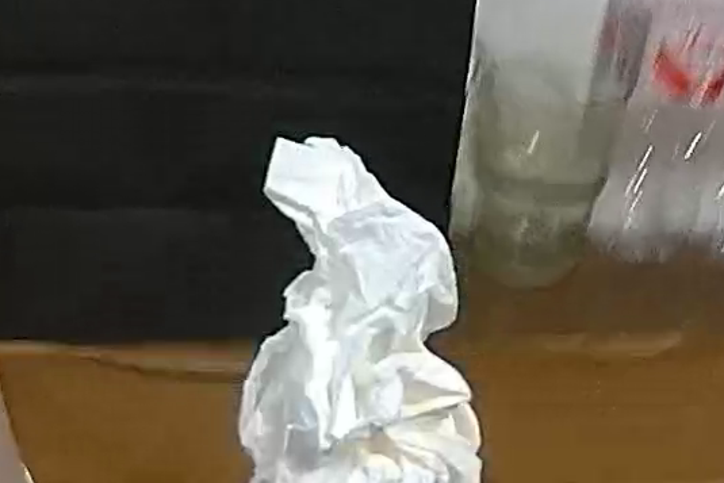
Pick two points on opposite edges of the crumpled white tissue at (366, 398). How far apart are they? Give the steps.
True size ≈ 3.1 cm
Edges: (242, 398), (471, 398)
Size in pixels = 471 - 242 = 229 px
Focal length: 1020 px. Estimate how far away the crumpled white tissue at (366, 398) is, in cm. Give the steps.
Distance from the camera = focal length · true size / size in pixels = 1020 · 3.1 / 229 = 13.8 cm
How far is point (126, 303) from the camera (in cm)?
47.0
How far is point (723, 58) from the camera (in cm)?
53.7
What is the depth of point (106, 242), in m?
0.454
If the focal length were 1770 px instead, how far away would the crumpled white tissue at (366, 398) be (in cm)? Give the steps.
Distance from the camera = focal length · true size / size in pixels = 1770 · 3.1 / 229 = 24.0 cm
